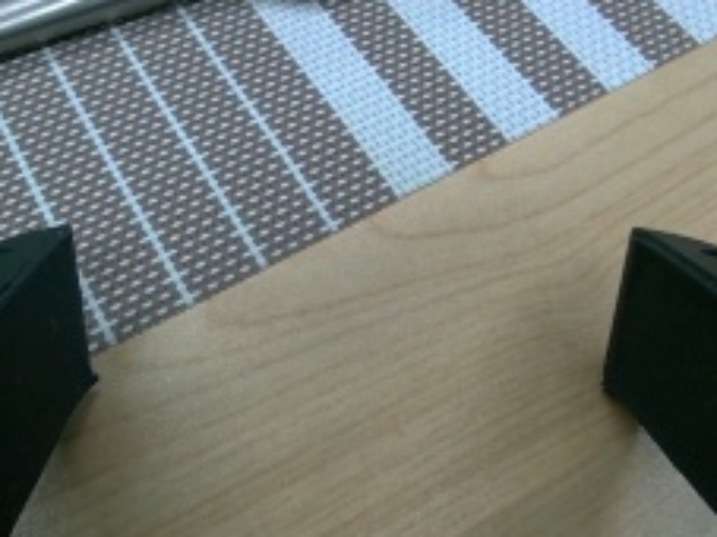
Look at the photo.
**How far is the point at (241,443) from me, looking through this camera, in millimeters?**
About 94 mm.

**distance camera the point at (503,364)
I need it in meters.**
About 0.103 m.

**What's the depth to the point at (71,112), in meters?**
About 0.117 m.

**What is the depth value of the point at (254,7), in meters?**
About 0.130 m.

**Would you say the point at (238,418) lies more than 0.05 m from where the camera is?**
Yep.

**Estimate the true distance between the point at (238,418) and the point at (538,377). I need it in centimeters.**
About 4.4 cm.

